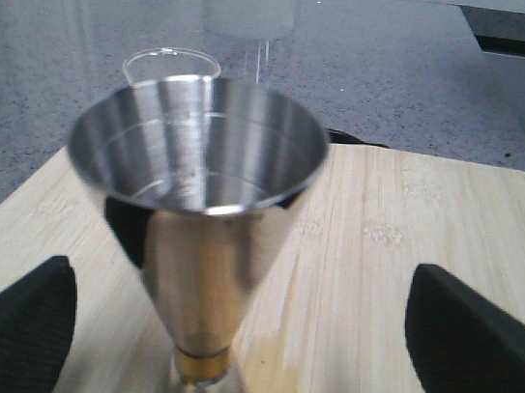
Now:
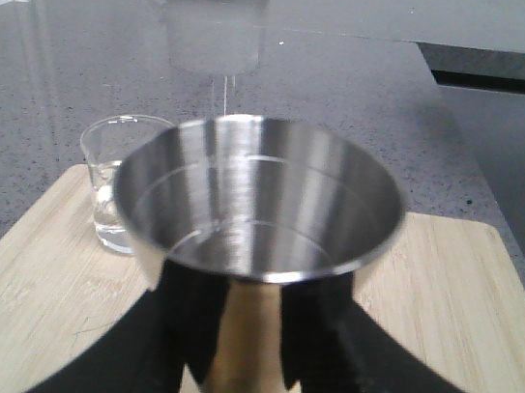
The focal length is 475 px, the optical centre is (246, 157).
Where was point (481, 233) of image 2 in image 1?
[519, 179]
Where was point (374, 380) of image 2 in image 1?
on the gripper
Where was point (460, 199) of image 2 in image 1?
[499, 152]
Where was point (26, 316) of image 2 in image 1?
[71, 227]
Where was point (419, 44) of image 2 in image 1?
[461, 7]
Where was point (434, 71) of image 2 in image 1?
[478, 36]
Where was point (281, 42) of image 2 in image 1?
[319, 2]
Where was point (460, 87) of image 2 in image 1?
[503, 53]
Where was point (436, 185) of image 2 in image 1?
[474, 138]
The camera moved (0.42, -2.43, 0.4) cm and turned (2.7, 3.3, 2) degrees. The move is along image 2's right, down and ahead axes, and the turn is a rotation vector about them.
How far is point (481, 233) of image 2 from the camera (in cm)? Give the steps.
Match in image 1: (519, 179)
Lens distortion: small
With the camera's turn undone = (519, 179) rotated by (-2.7, -3.3, -2) degrees = (485, 192)
Parallax in y = 192 − 233 = -41 px
Pixels from centre = 192 − 157 = 35 px
Depth = (focal length × move down − pixels from centre × move ahead) / parallax = (475 × (-2.43) − 35 × 0.4) / (-41) = (-1154.25 − 14) / (-41) = -1168.25 / (-41) = 28.5 cm
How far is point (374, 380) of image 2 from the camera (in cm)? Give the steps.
Match in image 1: it moves with the camera, so can't triangulate
Depth ≈ 6.8 cm
